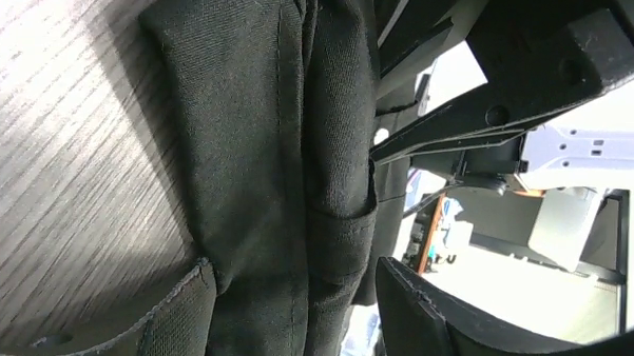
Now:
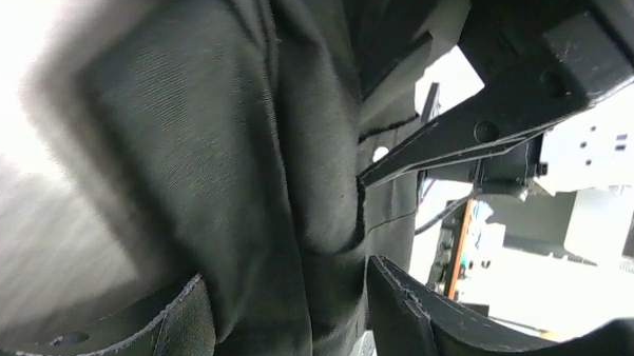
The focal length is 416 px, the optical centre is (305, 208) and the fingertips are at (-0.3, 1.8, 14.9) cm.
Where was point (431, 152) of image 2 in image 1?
[441, 133]
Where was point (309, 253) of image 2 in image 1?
[324, 214]
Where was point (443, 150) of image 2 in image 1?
[453, 131]
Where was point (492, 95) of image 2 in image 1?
[508, 80]
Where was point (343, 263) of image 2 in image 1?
[357, 228]
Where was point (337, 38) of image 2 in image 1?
[367, 15]
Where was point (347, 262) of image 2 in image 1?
[360, 228]
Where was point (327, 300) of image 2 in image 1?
[337, 263]
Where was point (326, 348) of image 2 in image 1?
[329, 307]
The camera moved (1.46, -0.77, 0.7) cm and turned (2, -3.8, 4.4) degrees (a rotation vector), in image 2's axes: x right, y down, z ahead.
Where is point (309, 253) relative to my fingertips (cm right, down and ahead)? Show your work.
Match in image 1: (324, 214)
Lens distortion: small
With the camera's turn undone = (324, 214) rotated by (-2, 3.8, -4.4) degrees = (353, 226)
Disparity in x = 353 - 309 = 44 px
Pixels from centre = 353 - 305 = 48 px
Depth = (focal length · move right - pixels from centre · move ahead) / disparity = (416 · 1.46 - 48 · 0.7) / 44 = (607.36 - 33.6) / 44 = 573.76 / 44 = 13.0 cm
Right of the camera = (x - centre x) · depth / focal length = (309 - 305) · 13.0 / 416 = 0.1 cm
Down from the camera = (y - centre y) · depth / focal length = (253 - 208) · 13.0 / 416 = 1.4 cm
From the fingertips = (right, down, depth) - fingertips = (0.1, 1.4, 13.0) - (-0.3, 1.8, 14.9) = (0.4, -0.4, -1.9) cm
Between the fingers? maybe
